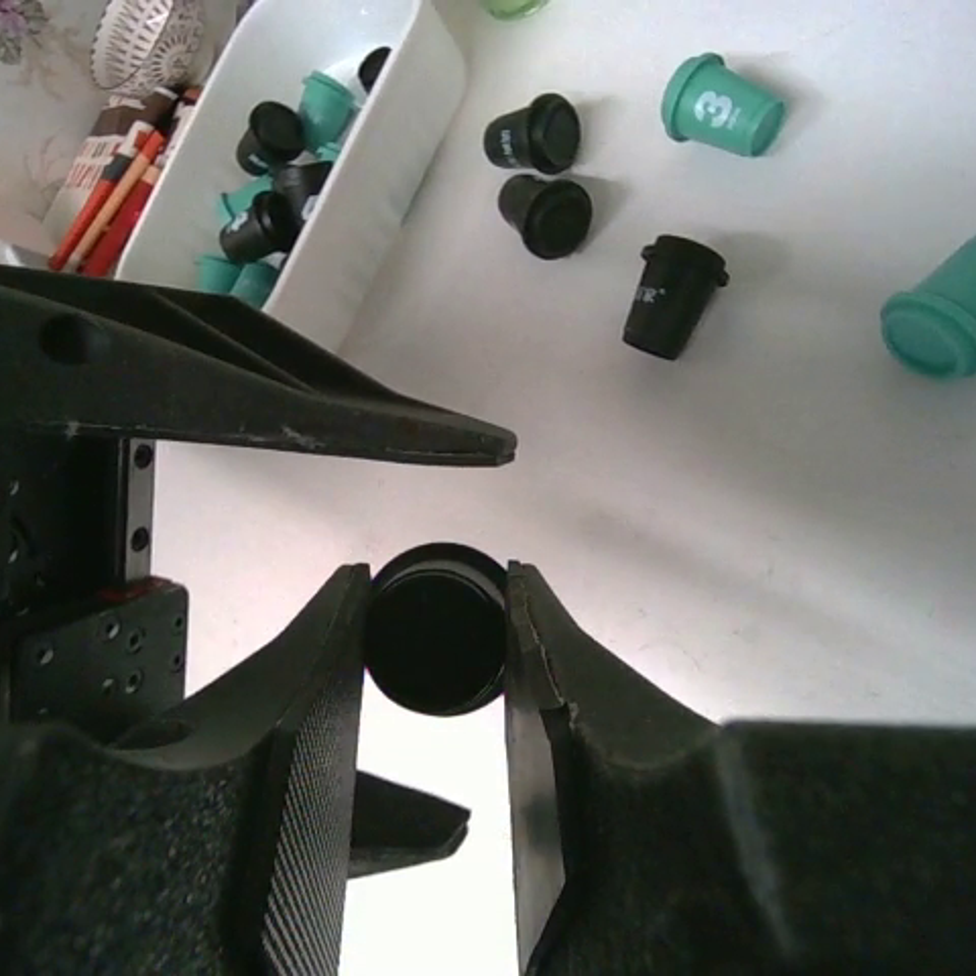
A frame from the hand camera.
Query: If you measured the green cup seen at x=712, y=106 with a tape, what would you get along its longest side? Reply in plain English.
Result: It measures roughly 4.9 cm.
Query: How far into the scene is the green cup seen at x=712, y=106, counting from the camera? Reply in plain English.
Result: Somewhere near 32.6 cm.
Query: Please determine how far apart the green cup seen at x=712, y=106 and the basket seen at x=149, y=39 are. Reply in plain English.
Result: Roughly 47.6 cm.
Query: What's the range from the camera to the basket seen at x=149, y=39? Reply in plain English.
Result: Close to 60.7 cm.
